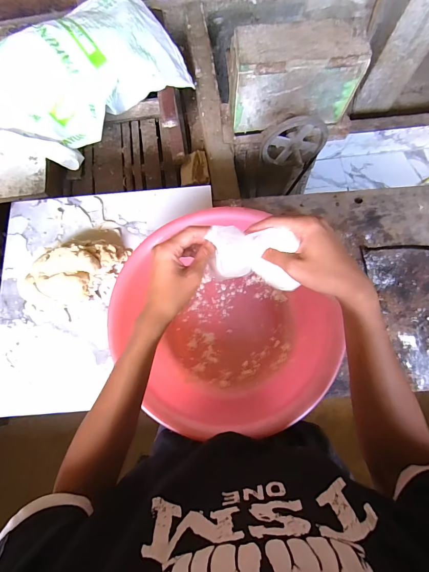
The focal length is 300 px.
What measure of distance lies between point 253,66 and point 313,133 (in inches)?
12.17

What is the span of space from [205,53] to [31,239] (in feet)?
3.150

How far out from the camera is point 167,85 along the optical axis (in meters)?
1.005

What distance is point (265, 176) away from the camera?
3.797 ft

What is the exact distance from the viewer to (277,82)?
2.707ft

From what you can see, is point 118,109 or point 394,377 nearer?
point 394,377

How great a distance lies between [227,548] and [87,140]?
3.679ft

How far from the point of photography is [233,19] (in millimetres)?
1309

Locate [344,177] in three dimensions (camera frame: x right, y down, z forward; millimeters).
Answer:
(718, -602, 1680)

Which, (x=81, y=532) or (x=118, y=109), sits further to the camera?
(x=118, y=109)

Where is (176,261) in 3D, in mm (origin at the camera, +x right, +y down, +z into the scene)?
(-46, -31, 373)

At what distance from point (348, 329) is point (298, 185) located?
99.2 centimetres

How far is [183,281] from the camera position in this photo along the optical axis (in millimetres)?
370

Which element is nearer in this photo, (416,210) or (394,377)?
(394,377)

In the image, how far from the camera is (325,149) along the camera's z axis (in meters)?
1.646

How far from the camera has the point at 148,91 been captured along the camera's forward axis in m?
1.015

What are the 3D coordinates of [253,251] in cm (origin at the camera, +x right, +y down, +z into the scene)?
(4.9, -4.3, 38.6)

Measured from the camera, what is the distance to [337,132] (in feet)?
3.257

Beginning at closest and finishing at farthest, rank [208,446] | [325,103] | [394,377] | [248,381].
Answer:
[394,377]
[208,446]
[248,381]
[325,103]

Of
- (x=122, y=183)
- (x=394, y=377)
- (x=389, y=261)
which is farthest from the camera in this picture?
(x=122, y=183)

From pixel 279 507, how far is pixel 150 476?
161 mm

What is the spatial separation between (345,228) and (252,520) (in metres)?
0.617

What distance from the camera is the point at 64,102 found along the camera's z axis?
37.89 inches
